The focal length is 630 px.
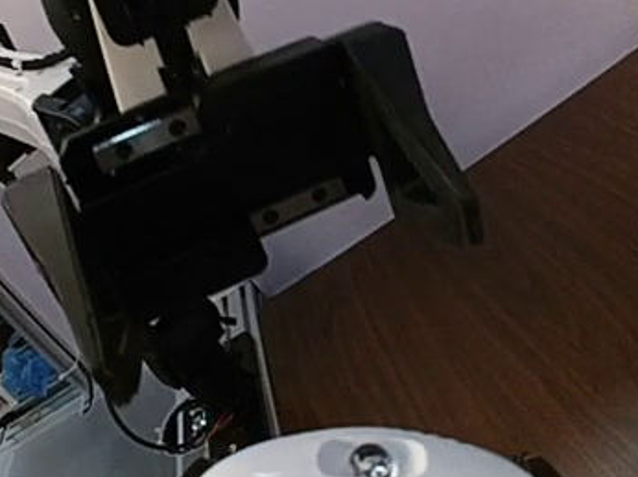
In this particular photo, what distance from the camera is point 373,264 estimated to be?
741 mm

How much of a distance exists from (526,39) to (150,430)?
0.70 m

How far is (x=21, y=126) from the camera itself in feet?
1.23

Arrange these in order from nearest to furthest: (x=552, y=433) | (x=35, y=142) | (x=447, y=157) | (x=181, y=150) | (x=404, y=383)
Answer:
(x=447, y=157)
(x=181, y=150)
(x=35, y=142)
(x=552, y=433)
(x=404, y=383)

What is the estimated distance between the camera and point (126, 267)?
0.674 feet

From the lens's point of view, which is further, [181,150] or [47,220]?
[181,150]

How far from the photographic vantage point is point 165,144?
199 millimetres

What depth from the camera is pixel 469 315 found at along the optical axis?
583mm

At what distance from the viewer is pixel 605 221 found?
0.56 m

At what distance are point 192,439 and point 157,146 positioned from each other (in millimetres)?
537

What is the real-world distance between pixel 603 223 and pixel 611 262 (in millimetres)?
57

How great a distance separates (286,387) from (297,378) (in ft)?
0.05

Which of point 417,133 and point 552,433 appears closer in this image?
point 417,133

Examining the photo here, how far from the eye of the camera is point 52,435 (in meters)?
0.84

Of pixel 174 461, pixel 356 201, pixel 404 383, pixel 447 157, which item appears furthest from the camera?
pixel 356 201

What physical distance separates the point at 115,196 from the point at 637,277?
0.45 meters

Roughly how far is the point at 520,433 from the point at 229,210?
34.0 cm

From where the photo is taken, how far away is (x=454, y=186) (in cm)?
14.7

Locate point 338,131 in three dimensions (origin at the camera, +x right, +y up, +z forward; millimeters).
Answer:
(6, 36, 209)

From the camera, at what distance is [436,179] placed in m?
0.15

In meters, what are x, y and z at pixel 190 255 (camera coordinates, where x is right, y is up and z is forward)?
(-0.043, -0.006, 0.208)

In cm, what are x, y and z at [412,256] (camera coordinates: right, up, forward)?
(10.5, -2.1, 70.6)

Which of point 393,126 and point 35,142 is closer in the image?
point 393,126
